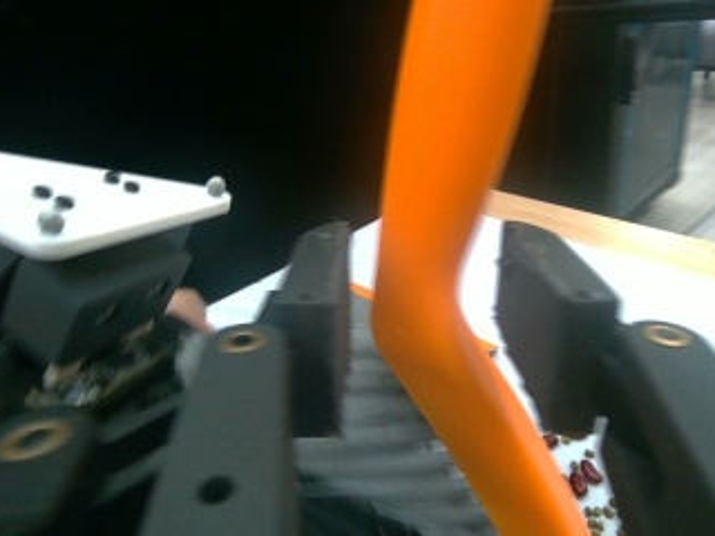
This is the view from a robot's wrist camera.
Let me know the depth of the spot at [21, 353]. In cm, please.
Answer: 13.3
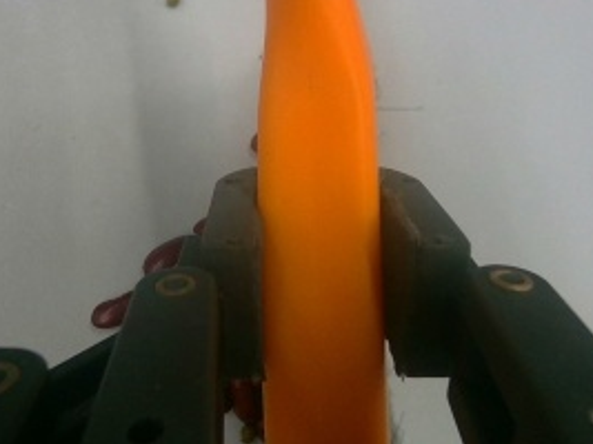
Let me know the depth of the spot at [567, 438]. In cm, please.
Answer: 4.8
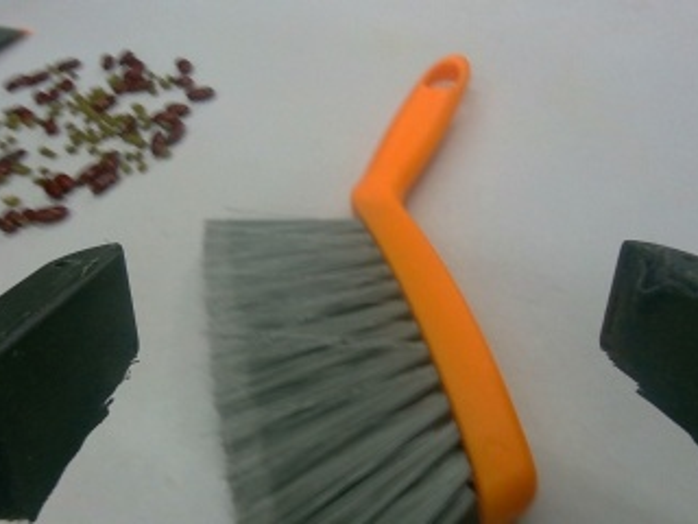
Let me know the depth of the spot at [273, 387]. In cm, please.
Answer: 13.6
